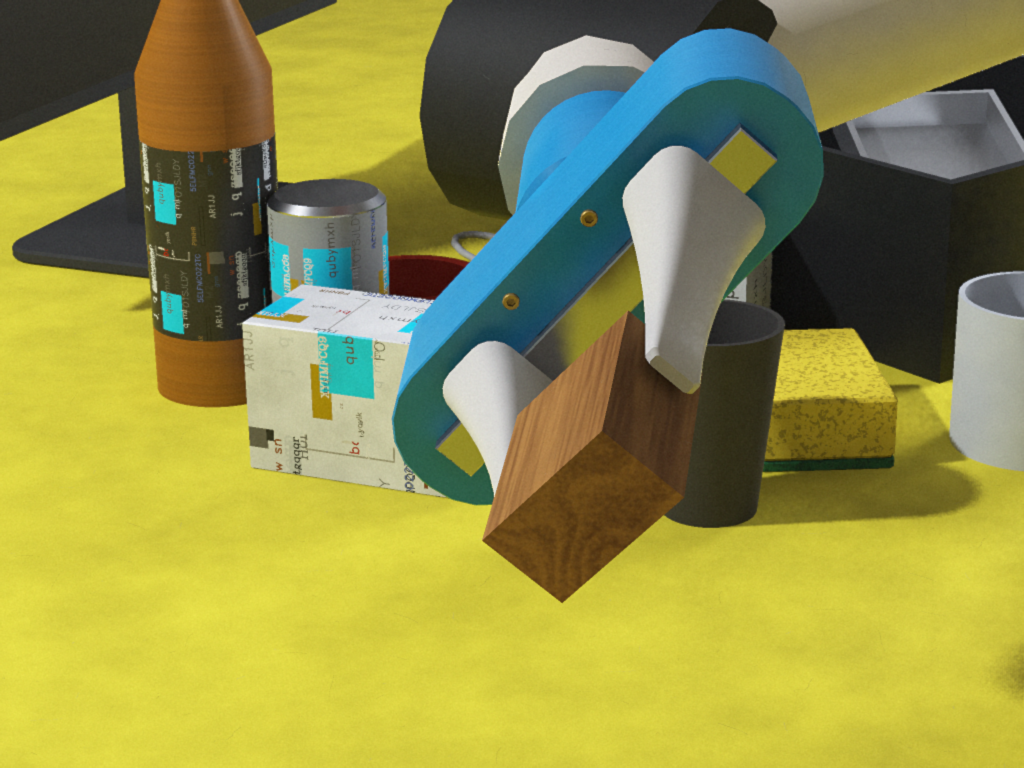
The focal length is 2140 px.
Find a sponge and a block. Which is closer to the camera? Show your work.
Sponge: at (830, 406), depth ≈ 111.2 cm
Block: at (592, 463), depth ≈ 49.2 cm
Comparison: 49.2 < 111.2
Closer: block
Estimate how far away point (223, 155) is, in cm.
117.0
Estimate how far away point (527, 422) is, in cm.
54.4
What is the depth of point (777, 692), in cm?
90.5
